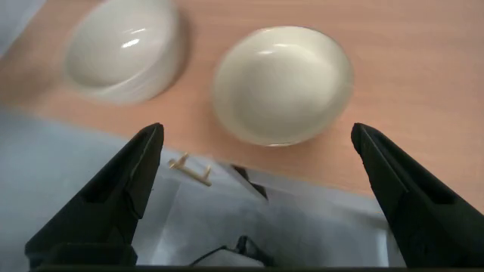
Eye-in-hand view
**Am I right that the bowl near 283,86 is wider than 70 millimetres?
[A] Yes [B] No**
[A]

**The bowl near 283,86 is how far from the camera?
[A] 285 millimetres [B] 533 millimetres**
[A]

